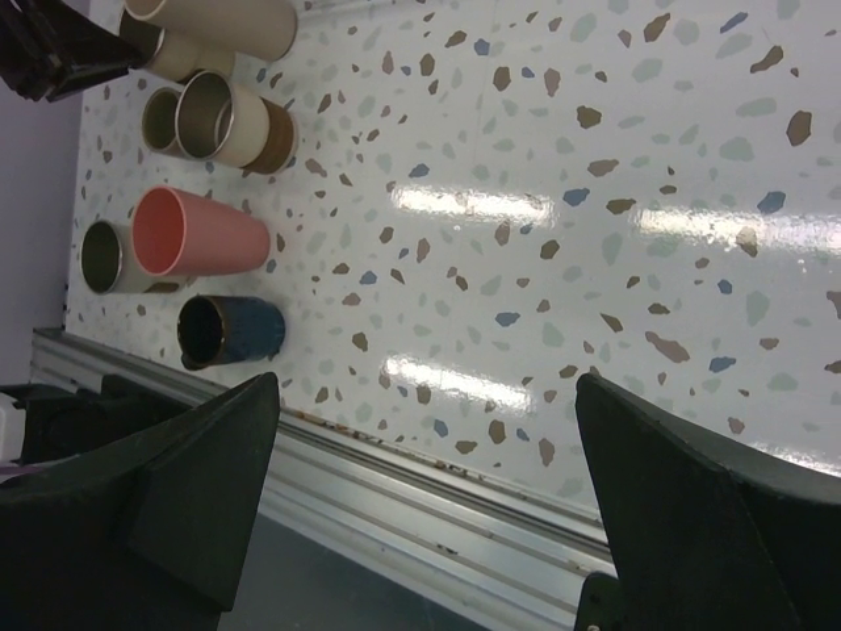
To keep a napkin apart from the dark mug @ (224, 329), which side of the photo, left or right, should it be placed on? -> right
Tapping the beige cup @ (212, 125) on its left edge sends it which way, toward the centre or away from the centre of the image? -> toward the centre
